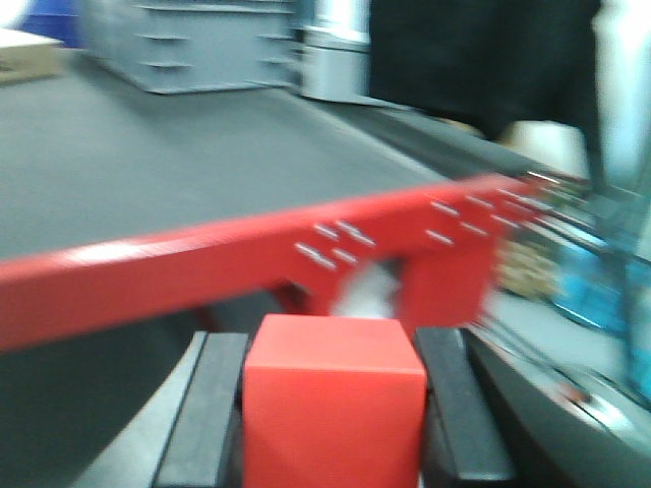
lens-to-point at (51, 140) distance (mm) = 891
the point at (58, 214) vs the point at (171, 64) nearer camera = point at (58, 214)
depth diff the point at (176, 22) - the point at (166, 426) (mm) = 1090
depth of the point at (227, 390) (mm) = 87
estimated depth of the point at (405, 399) (mm) = 90
